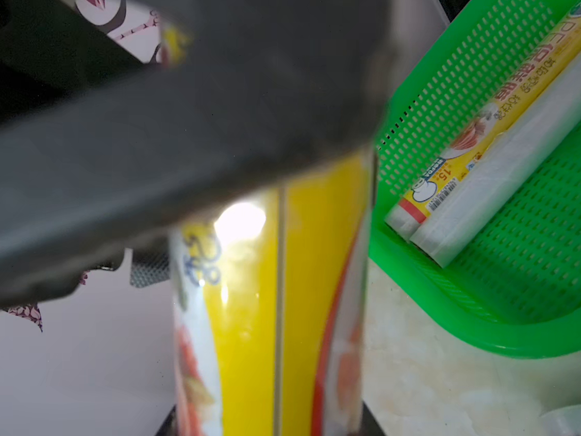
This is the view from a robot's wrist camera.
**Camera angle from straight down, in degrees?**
55°

